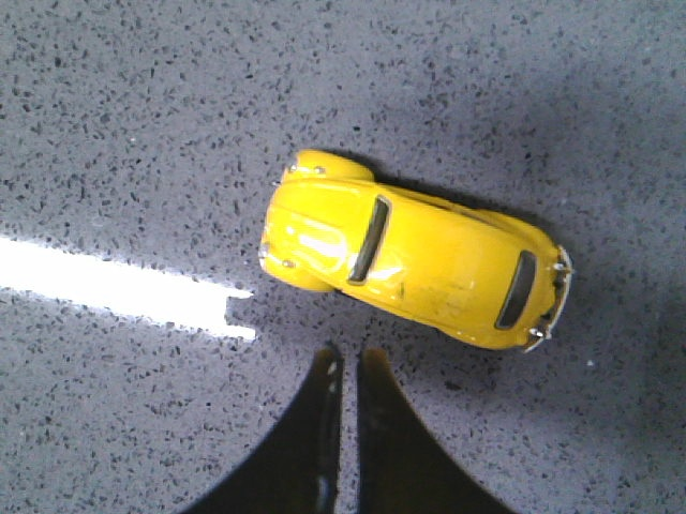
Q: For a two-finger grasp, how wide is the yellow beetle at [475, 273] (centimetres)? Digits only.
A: 4.2
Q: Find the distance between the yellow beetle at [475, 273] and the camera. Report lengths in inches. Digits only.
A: 6.5
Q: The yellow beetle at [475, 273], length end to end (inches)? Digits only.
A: 4.3
